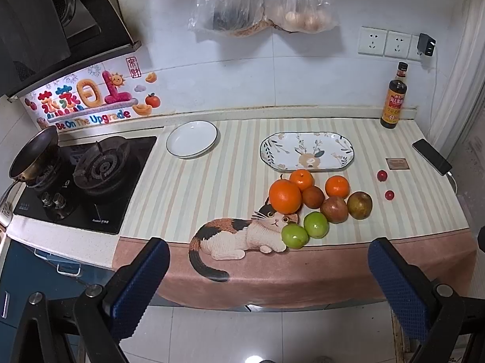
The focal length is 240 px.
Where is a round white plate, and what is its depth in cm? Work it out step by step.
Pixel: (192, 138)
Endpoints: (167, 150), (217, 129)
Apparent size = √((217 − 167)² + (150 − 129)²) = 54 px
True size ≈ 18.2 cm
Distance = focal length × true size / apparent size = 240 × 18.2 / 54 = 80.9 cm
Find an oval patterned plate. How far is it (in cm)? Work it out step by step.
Pixel: (307, 151)
Endpoints: (259, 153), (354, 150)
Apparent size = √((354 − 259)² + (153 − 150)²) = 95 px
True size ≈ 28.4 cm
Distance = focal length × true size / apparent size = 240 × 28.4 / 95 = 71.7 cm
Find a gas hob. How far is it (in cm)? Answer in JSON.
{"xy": [88, 176], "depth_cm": 68.3}
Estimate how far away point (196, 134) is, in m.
0.808
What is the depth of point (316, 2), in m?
0.468
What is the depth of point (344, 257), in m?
0.503
